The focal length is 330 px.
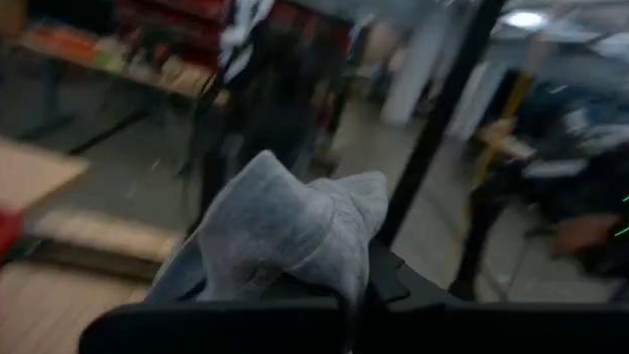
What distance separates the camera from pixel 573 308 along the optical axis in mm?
35

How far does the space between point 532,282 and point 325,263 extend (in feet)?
12.18

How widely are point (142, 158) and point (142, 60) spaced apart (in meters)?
0.86

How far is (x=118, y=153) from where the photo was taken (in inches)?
115.78

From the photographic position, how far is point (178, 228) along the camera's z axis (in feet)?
7.51

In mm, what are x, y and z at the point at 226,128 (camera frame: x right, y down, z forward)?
(-103, -57, 387)

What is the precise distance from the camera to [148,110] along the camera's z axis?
3.97 meters

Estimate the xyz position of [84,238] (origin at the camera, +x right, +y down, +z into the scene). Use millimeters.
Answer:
(-539, 145, 765)

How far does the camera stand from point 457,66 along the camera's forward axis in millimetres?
520

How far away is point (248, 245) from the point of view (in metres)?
0.08

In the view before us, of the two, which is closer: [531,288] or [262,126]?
[262,126]

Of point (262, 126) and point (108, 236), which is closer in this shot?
point (262, 126)

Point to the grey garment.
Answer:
(293,265)

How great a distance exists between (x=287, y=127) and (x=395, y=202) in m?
0.31

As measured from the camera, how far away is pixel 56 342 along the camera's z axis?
55.9cm

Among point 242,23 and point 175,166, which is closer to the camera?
point 242,23

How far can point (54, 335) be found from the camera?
568 millimetres

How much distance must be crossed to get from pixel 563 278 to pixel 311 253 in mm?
4193
